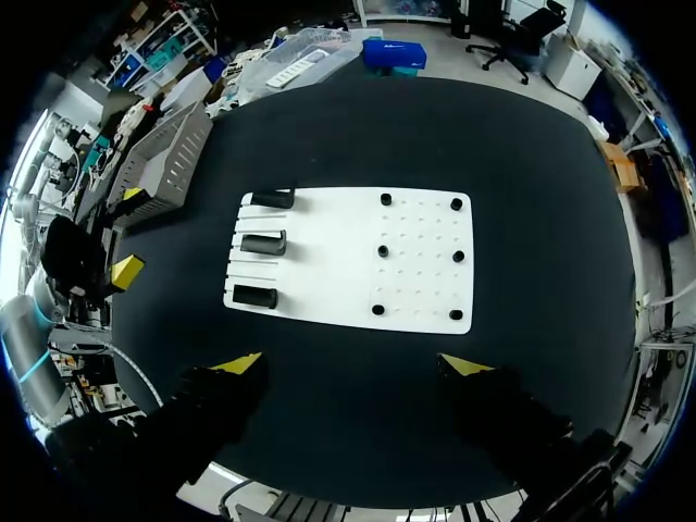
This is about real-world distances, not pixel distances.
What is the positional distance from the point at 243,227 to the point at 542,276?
0.390m

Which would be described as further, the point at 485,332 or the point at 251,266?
the point at 251,266

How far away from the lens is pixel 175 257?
1.020 ft

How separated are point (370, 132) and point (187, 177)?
0.345 m

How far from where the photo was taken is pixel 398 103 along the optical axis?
284 mm

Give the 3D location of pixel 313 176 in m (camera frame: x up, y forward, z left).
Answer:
(0.128, 0.282, 0.052)

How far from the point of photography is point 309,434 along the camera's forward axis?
0.229 metres

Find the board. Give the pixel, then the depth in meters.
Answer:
[359, 262], 0.243 meters

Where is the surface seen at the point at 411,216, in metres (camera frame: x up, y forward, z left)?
(0.062, 0.241, -0.065)

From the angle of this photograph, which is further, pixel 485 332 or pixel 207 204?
pixel 207 204

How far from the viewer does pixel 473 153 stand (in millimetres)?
250

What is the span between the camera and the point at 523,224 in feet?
0.734

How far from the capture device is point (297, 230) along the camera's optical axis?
26.3cm

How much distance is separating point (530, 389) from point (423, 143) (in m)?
0.350

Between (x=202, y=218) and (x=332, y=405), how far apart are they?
338 millimetres

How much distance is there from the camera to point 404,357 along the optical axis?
227 mm

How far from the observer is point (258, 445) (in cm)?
23.6
